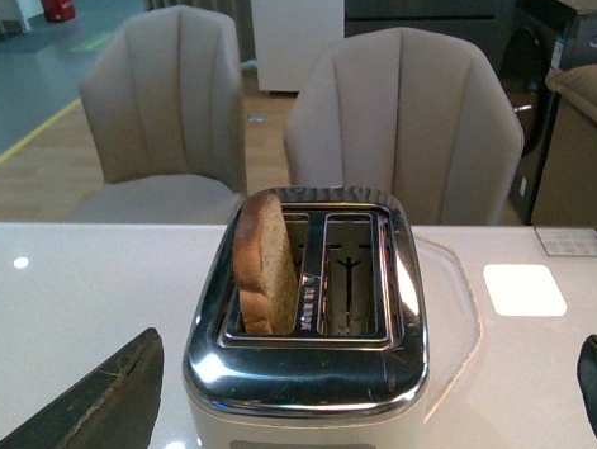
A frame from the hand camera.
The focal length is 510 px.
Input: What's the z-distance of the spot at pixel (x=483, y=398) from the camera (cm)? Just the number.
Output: 48.4
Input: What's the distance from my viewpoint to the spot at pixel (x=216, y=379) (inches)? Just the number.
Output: 11.3
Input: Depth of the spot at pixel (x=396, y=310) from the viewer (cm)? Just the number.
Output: 32.5
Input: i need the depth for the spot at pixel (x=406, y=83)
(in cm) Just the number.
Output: 106.9
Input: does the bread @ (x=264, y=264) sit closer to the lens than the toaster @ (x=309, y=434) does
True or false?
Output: false
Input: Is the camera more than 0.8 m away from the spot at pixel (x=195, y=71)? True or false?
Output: true
